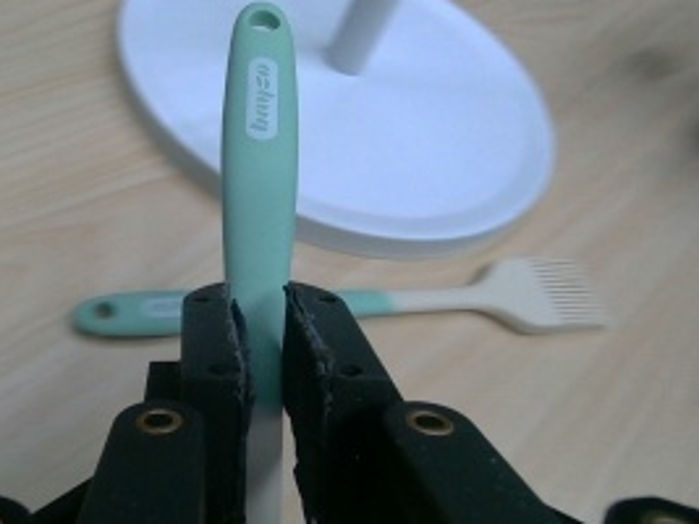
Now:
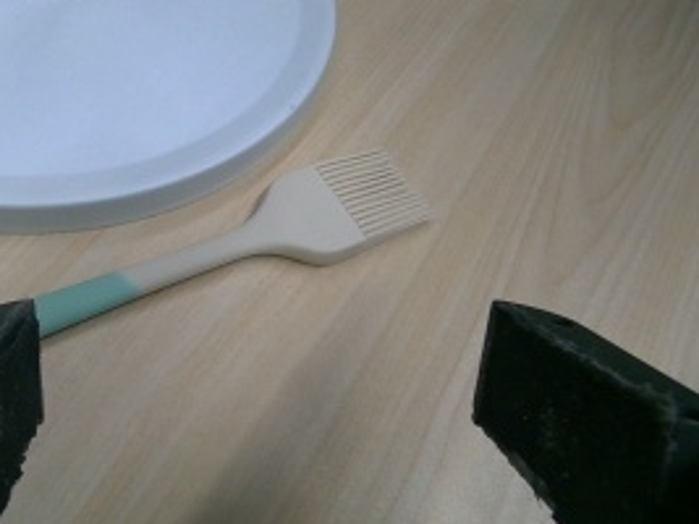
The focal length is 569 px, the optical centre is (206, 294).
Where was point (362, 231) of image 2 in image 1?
[559, 317]
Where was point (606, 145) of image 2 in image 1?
out of view
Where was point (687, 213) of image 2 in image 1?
out of view
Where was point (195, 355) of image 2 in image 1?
[425, 368]
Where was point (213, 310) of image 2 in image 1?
[440, 341]
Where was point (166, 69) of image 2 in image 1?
[424, 155]
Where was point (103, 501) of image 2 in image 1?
hidden
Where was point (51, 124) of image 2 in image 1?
[341, 170]
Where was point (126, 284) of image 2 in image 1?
[388, 301]
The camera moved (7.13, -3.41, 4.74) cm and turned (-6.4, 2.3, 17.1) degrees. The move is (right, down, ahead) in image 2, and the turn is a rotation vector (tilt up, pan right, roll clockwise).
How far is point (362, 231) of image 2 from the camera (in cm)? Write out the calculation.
Match in image 1: (559, 317)
Lens distortion: small
With the camera's turn undone = (559, 317) rotated by (6.4, -2.3, -17.1) degrees = (514, 154)
Parallax in x = 514 − 362 = 152 px
Pixels from centre = 514 − 206 = 308 px
Depth = (focal length × move right − pixels from centre × move ahead) ÷ parallax = (569 × 7.13 − 308 × 4.74) ÷ 152 = (4056.97 − 1459.92) ÷ 152 = 2597.05 ÷ 152 = 17.1 cm
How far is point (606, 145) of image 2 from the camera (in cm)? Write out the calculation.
Match in image 1: out of view, so can't triangulate
Depth by eye ≈ 20.5 cm
